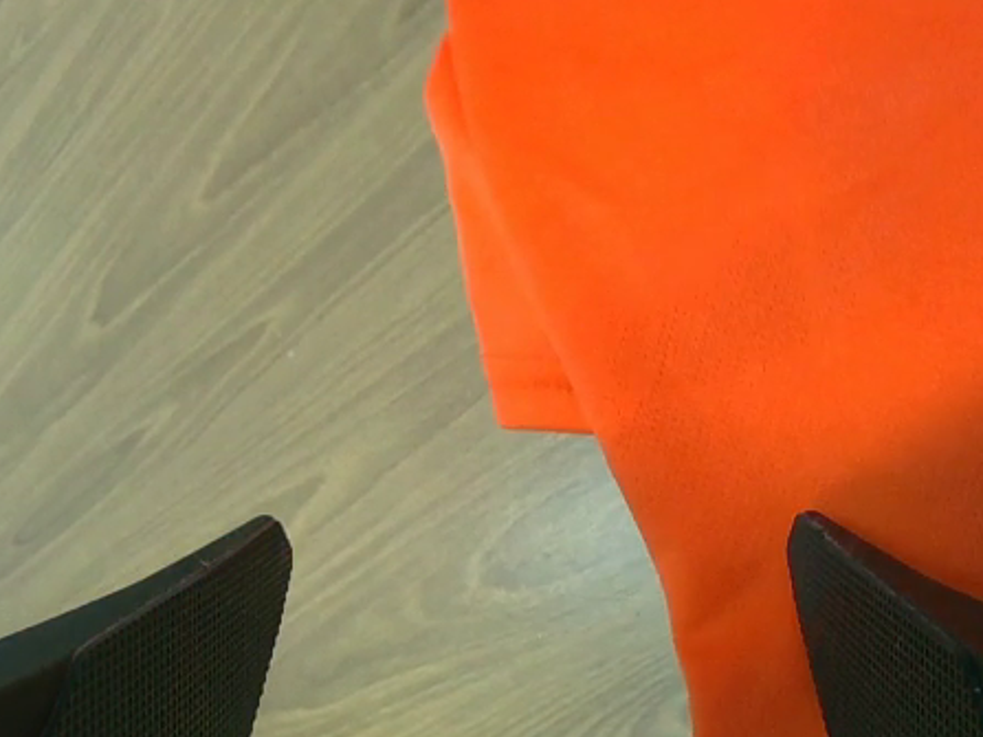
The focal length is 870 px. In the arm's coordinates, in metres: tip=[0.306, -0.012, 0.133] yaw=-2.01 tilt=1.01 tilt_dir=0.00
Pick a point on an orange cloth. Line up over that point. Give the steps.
Orange cloth: at (858, 194)
Going straight down, the gripper lands at: (781, 489)
Offset right in the picture ~ 0.044 m
Offset up in the picture ~ 0.061 m
Picture right, in the arm's axes = (cos(yaw), sin(yaw)) = (cos(-2.01), sin(-2.01)) = (-0.425, -0.905)
Picture up, in the arm's axes = (-sin(yaw), cos(yaw)) = (0.905, -0.425)
Move = offset right * picture right + offset up * picture up = 0.044 * (-0.425, -0.905) + 0.061 * (0.905, -0.425) = (0.037, -0.066) m
New position = tip + move = (0.306, -0.012) + (0.037, -0.066) = (0.343, -0.078) m
Distance to move = sqrt(0.037**2 + (-0.066)**2) = 0.076 m
Lined up before the move (within 0.02 m)? 0.076 >= 0.02, so no
